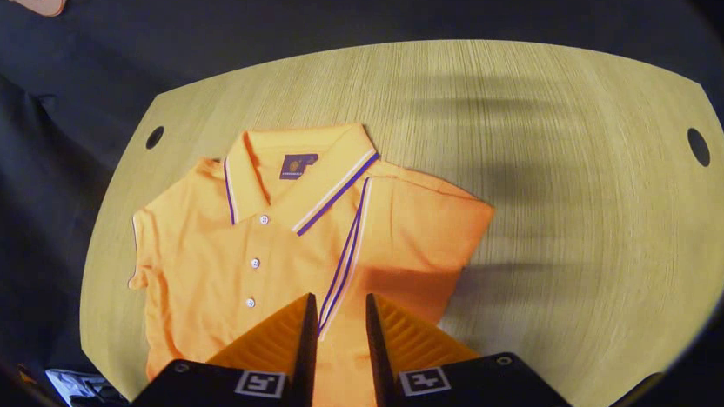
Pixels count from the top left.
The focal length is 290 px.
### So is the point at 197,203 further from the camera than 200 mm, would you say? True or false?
true

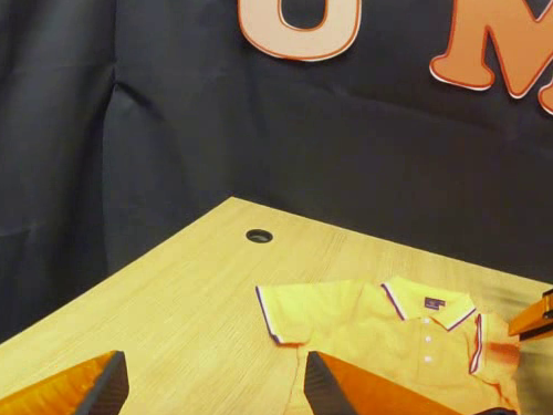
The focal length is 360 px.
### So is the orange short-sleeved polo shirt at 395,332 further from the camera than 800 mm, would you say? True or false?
false

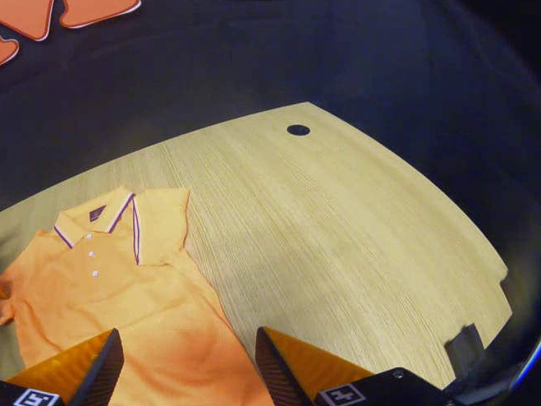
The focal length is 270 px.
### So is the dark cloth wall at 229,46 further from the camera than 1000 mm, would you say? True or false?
false

